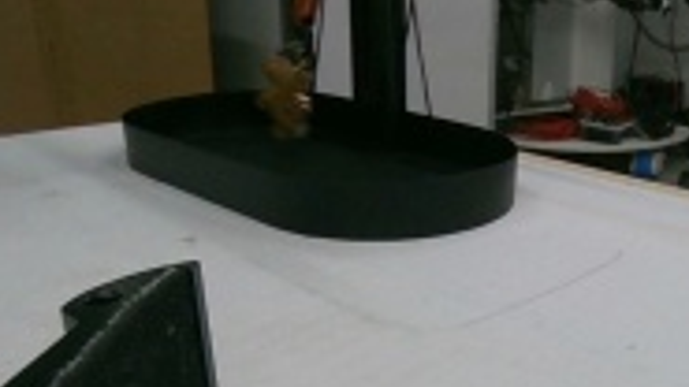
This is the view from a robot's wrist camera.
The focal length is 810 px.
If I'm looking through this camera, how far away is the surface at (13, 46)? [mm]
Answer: 1768
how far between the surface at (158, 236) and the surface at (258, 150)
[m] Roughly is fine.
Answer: 0.18
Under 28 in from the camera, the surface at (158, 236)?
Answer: yes
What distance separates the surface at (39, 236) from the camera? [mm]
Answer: 436
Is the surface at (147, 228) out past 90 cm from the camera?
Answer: no
